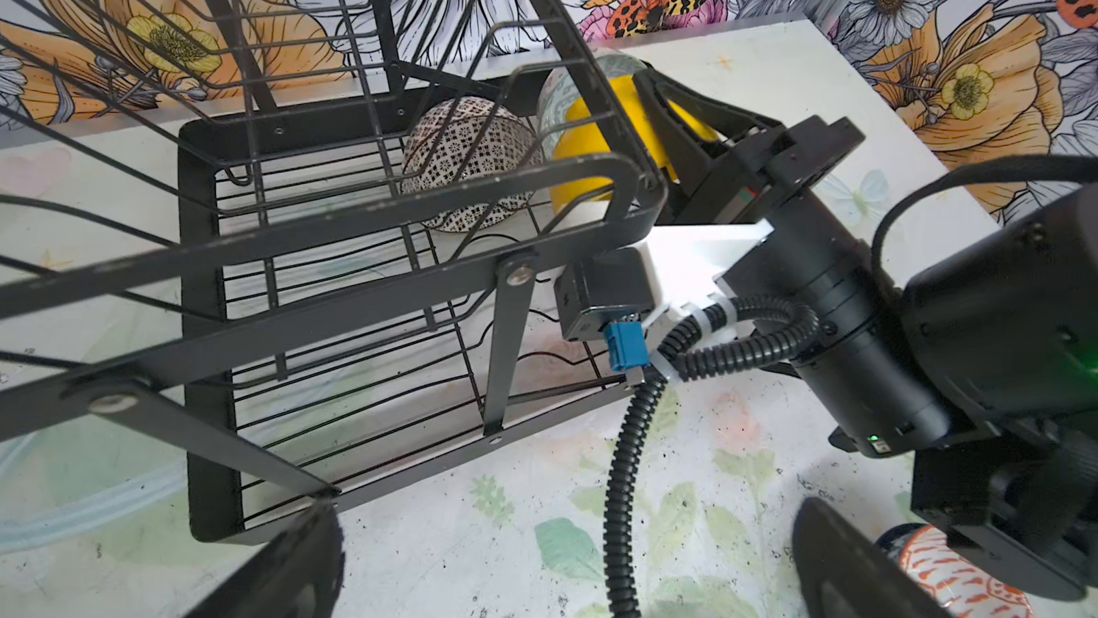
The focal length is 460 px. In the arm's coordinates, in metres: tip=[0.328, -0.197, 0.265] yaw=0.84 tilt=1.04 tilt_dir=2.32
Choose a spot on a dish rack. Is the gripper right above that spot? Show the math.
Dish rack: at (306, 394)
Where the gripper would land: (504, 565)
Gap right in the picture ~ -0.148 m
Gap up in the picture ~ 0.099 m
Picture right, in the arm's axes = (cos(yaw), sin(yaw)) = (cos(0.84), sin(0.84)) = (0.667, 0.745)
Picture up, in the arm's axes = (-sin(yaw), cos(yaw)) = (-0.745, 0.667)
Move = gap right * picture right + gap up * picture up = -0.148 * (0.667, 0.745) + 0.099 * (-0.745, 0.667) = (-0.172, -0.044) m
Goal = tip + move = (0.328, -0.197) + (-0.172, -0.044) = (0.156, -0.241) m
Distance to move = sqrt((-0.172)**2 + (-0.044)**2) = 0.178 m
Lined up (within 0.02 m)? 0.178 >= 0.02, so no
